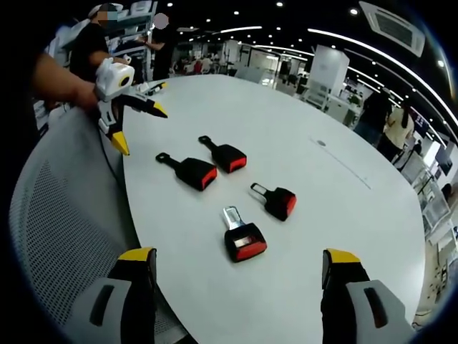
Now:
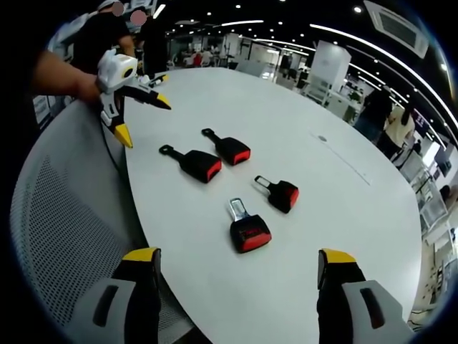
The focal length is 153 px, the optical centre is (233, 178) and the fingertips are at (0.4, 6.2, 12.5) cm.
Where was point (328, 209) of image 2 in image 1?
[327, 215]
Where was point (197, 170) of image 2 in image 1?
[193, 178]
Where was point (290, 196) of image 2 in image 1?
[287, 203]
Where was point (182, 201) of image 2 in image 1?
[177, 209]
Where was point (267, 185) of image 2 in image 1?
[263, 193]
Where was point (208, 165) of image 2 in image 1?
[203, 172]
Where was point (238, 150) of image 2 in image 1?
[234, 158]
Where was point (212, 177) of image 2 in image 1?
[208, 185]
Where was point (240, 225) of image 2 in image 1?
[235, 234]
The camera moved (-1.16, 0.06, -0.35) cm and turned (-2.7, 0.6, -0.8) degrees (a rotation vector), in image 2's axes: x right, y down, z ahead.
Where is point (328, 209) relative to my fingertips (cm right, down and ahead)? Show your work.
Same point in image 1: (327, 215)
Lens distortion: too large to triangulate
Depth by eye ≈ 28.4 cm
Right of the camera ≈ 20.7 cm
Down from the camera ≈ 6.9 cm
From the fingertips = (right, down, depth) - fingertips = (20.7, 6.9, 28.4) - (0.4, 6.2, 12.5) = (20.3, 0.7, 15.9) cm
Would the fingertips close on that exact spot? no
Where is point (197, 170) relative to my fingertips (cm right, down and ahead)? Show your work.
Same point in image 1: (193, 178)
Lens distortion: small
With the camera's turn undone = (193, 178) rotated by (2.7, -0.6, 0.8) degrees = (191, 170)
Disparity in x = 191 - 197 = -6 px, too small to triangulate
Depth by eye ≈ 27.5 cm
Right of the camera ≈ -6.6 cm
Down from the camera ≈ -1.3 cm
From the fingertips = (right, down, depth) - fingertips = (-6.6, -1.3, 27.5) - (0.4, 6.2, 12.5) = (-7.0, -7.5, 15.0) cm
Would the fingertips close on that exact spot? no
